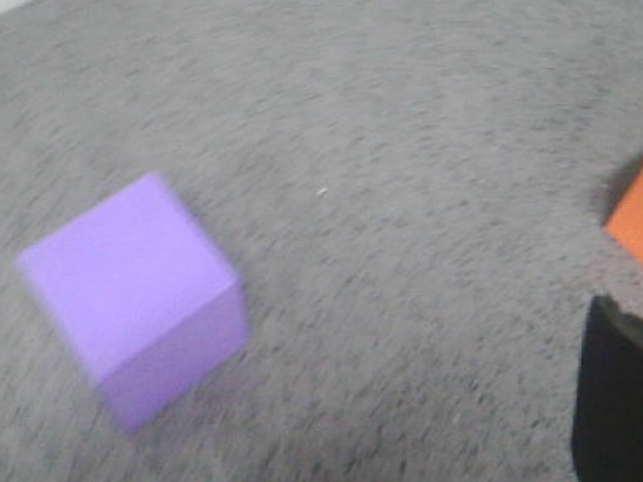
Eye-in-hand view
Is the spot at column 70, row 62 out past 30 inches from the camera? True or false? False
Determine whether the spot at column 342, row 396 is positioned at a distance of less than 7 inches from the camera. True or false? False
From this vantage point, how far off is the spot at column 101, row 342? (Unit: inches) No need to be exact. 11 inches
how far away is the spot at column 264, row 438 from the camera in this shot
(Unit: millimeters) 331 millimeters
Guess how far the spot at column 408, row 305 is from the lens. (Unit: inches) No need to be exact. 14 inches
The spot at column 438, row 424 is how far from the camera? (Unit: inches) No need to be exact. 13 inches
